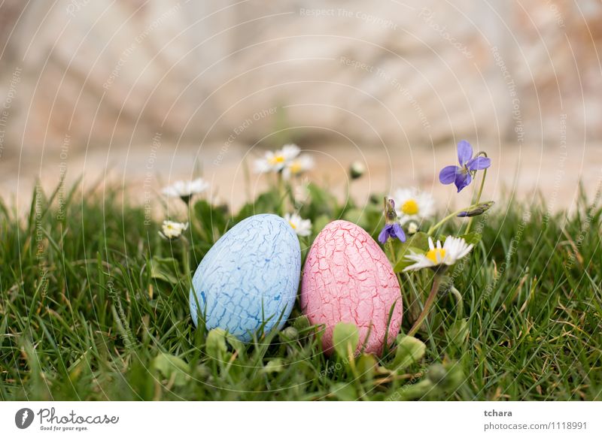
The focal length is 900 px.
[request] Tell me if the blue easter egg at x=248, y=277 would slide into a 7 centimetres opening without touching the sides.
[reply] Yes
[request] Before I pick it up, is the easter egg at x=351, y=286 wider than 6 centimetres?
[reply] No
[request] How much distance lies between the easter egg at x=351, y=286 and the white daisy at x=439, y=254, point to point? Answer in cm. No need to be exact. Say it as you would aloud.
[reply] Three centimetres
[request] wondering how long the white daisy at x=439, y=254 is
Answer in cm. No need to be exact. Say it as you would aloud.
[reply] Two centimetres
[request] Work out how far the green leaf at x=408, y=247 is from the flower stem at x=477, y=200. Answer in cm. No need to be exact. Say it as you would aloud.
[reply] Three centimetres
